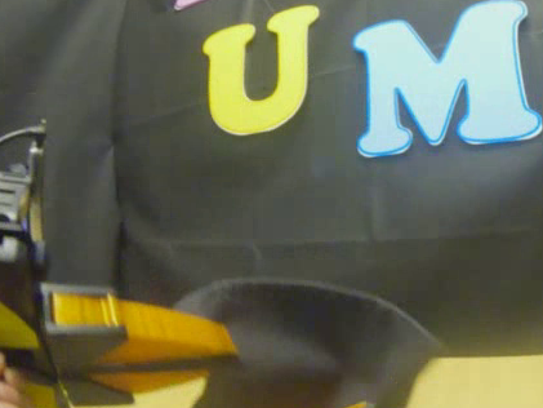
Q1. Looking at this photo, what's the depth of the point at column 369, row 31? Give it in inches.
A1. 30.0 in

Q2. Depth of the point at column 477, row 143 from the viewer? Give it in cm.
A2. 63.8 cm

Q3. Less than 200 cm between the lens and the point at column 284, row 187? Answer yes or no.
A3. yes

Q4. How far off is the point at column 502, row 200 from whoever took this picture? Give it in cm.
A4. 61.6 cm

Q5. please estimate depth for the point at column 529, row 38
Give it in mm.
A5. 571 mm

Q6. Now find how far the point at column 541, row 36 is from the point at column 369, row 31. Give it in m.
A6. 0.342 m

